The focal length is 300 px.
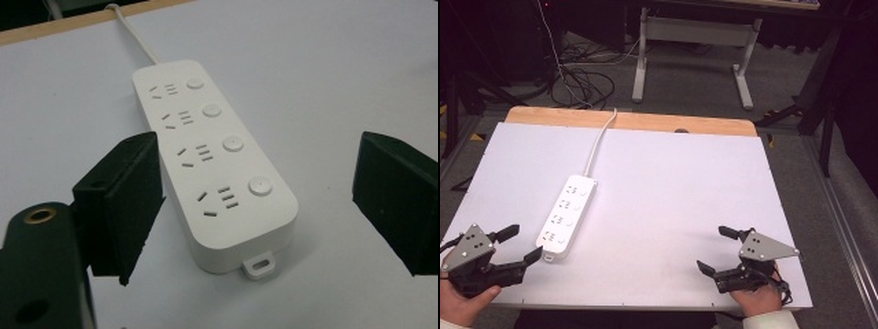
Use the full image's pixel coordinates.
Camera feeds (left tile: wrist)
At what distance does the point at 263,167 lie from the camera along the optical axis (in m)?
0.201

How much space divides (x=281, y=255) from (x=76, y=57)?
33.8 centimetres

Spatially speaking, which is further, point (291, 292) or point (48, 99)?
point (48, 99)

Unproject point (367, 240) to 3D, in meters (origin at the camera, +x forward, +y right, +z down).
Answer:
(0.194, 0.100, 0.051)

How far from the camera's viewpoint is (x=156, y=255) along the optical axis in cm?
19.3

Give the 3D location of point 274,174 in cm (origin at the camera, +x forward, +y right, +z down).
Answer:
(19.7, 3.7, 0.7)

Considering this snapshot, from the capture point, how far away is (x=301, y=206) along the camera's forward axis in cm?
21.5

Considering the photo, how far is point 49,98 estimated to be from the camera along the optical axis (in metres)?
0.315

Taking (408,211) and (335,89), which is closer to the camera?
(408,211)

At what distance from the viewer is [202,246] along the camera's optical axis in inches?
6.55

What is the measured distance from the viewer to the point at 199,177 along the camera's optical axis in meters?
0.197

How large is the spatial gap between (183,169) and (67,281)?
0.487 feet

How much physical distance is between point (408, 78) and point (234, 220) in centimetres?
29.3

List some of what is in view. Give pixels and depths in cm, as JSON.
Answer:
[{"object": "strip", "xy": [214, 161], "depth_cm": 20.7}]

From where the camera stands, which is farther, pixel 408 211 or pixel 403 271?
pixel 403 271

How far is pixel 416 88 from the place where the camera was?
0.315 m

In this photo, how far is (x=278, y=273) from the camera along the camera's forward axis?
181mm

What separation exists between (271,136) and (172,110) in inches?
3.53
